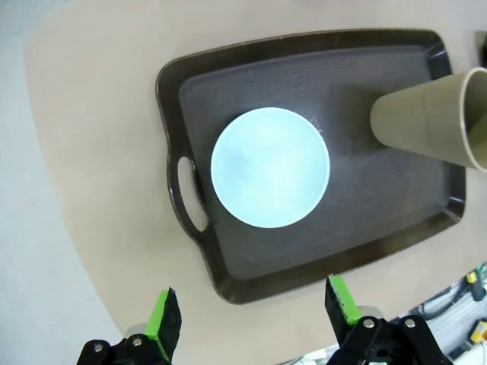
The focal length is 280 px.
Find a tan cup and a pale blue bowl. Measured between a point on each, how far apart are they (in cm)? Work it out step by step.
Tan cup: at (435, 119), depth ≈ 18.3 cm
Pale blue bowl: at (269, 157), depth ≈ 27.4 cm
Gap in the image plane ≈ 13.4 cm
Depth gap = 27.4 - 18.3 = 9.1 cm
Distance = sqrt(gap in the image plane^2 + depth gap^2) = sqrt(13.4^2 + 9.1^2) = 16.2 cm
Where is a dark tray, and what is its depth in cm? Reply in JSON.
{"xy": [389, 198], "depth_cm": 33.3}
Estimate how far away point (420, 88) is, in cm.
21.3
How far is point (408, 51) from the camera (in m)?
0.29
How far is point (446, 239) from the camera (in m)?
0.37
